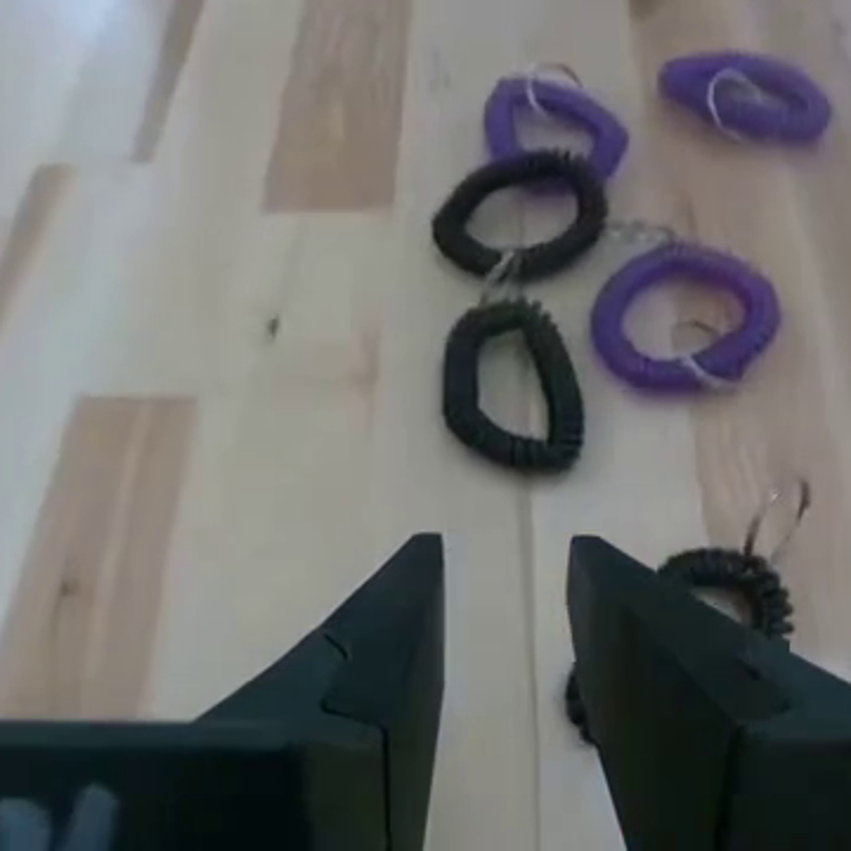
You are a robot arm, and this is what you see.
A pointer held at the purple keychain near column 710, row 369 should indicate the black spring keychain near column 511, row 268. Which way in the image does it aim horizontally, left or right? left
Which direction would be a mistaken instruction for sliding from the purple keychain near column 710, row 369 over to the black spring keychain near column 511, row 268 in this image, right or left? right
